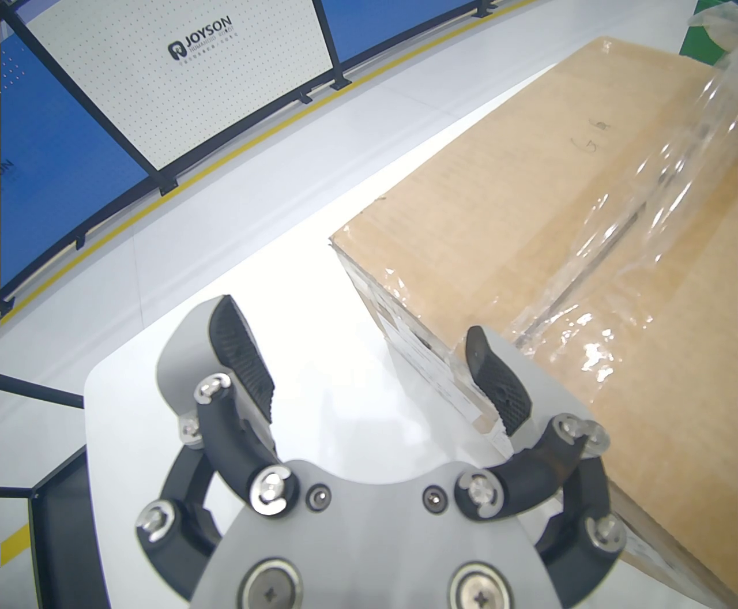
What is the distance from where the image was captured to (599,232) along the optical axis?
132mm

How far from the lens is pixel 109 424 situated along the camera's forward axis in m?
0.333

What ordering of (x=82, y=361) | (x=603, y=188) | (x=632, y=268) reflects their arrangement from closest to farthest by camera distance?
(x=632, y=268)
(x=603, y=188)
(x=82, y=361)

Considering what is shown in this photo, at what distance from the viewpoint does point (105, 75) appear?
1.366m

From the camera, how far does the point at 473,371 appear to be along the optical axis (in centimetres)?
11.2

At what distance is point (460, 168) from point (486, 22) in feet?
10.036

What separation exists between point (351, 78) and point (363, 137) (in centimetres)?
85.4

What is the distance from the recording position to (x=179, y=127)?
5.683 feet

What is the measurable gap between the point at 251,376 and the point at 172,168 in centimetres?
246.6

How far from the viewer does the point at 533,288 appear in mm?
129

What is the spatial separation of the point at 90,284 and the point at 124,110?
1.071 meters

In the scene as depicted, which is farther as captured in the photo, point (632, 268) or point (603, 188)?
point (603, 188)

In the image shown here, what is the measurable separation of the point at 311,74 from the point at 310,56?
10.8cm

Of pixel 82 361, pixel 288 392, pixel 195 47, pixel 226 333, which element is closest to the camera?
pixel 226 333

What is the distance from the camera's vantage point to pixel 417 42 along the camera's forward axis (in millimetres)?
2124

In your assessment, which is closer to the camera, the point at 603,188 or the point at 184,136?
the point at 603,188

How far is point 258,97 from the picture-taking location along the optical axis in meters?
1.860

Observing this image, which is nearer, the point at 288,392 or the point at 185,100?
the point at 288,392

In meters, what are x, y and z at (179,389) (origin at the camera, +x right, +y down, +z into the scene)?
(-0.061, 0.026, 0.083)

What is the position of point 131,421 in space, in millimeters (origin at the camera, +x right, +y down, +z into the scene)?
(-309, 147, 329)

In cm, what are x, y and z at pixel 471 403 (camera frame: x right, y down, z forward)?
(6.3, 6.5, 18.0)

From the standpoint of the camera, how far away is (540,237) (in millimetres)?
139

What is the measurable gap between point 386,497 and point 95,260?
250.2 centimetres
